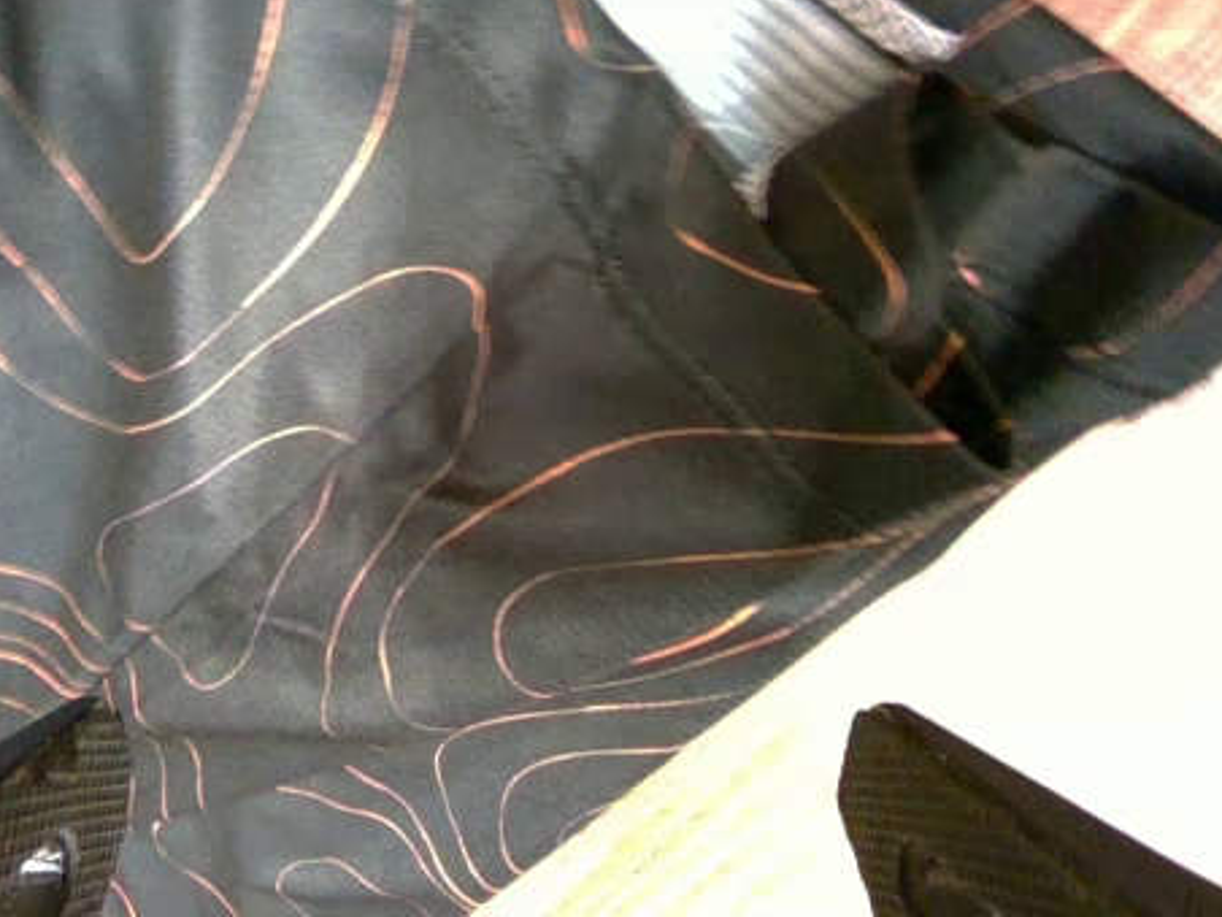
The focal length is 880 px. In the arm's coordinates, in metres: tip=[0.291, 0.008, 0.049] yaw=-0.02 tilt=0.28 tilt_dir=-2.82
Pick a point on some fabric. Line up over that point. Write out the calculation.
Fabric: at (250, 374)
Where the gripper would land: (580, 468)
Error right in the image ≈ -0.059 m
Error up in the image ≈ 0.009 m
Image right, in the arm's axes = (cos(yaw), sin(yaw)) = (cos(-0.02), sin(-0.02)) = (1.000, -0.020)
Image up, in the arm's axes = (-sin(yaw), cos(yaw)) = (0.020, 1.000)
Move = error right * image right + error up * image up = -0.059 * (1.000, -0.020) + 0.009 * (0.020, 1.000) = (-0.059, 0.010) m
Target = tip + move = (0.291, 0.008) + (-0.059, 0.010) = (0.232, 0.018) m
Distance to move = sqrt((-0.059)^2 + 0.010^2) = 0.060 m
Lined up before moving (within 0.02 m)? 0.060 >= 0.02, so no
